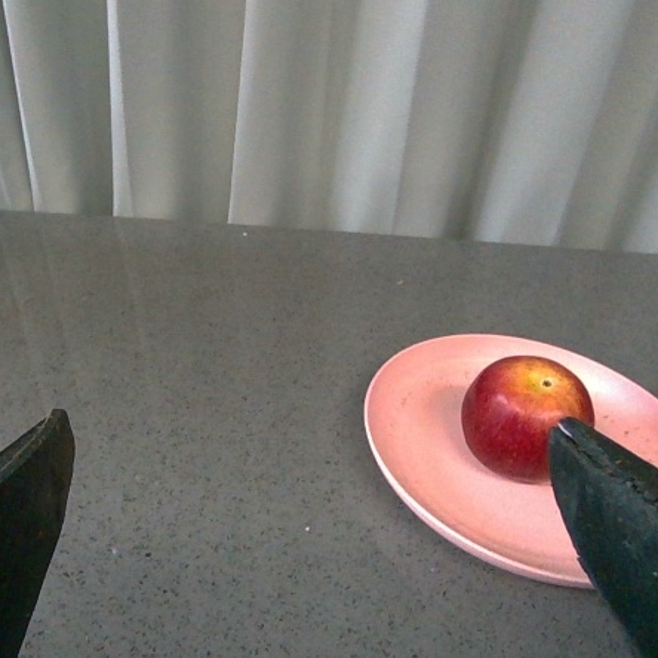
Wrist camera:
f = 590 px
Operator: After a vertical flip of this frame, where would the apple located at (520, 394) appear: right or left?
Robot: Right.
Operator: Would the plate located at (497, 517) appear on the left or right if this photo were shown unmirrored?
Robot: Right.
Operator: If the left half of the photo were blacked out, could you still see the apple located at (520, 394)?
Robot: Yes.
